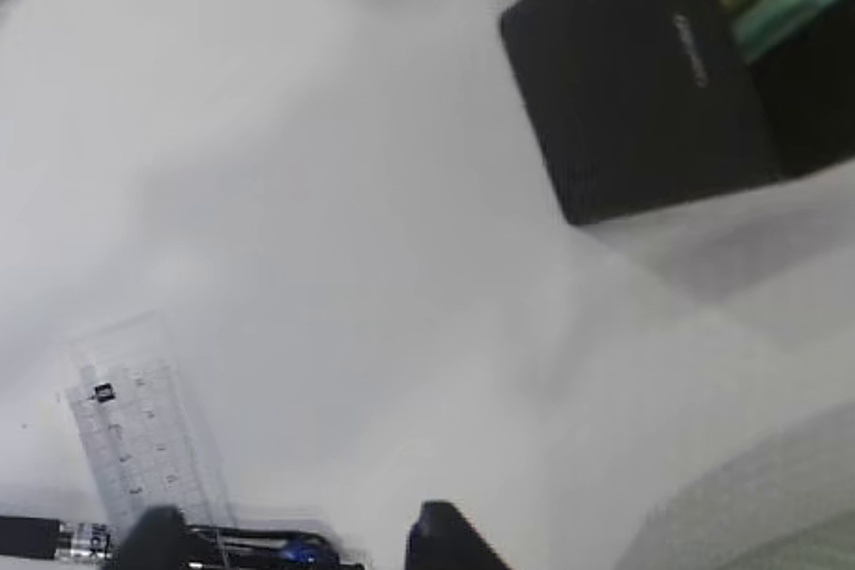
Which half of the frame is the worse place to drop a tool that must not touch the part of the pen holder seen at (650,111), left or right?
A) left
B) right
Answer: B) right
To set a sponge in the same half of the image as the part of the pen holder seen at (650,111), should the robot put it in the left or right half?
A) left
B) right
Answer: B) right
